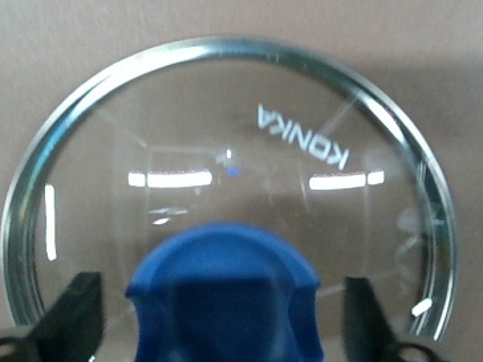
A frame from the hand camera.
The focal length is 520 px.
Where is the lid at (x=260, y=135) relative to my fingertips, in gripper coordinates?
It's 1.2 cm right, 5.4 cm up and 3.5 cm forward in the gripper's frame.
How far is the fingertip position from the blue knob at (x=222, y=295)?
Around 2.5 cm to the blue knob at (x=222, y=295).
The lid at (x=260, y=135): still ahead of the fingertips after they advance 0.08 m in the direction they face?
no
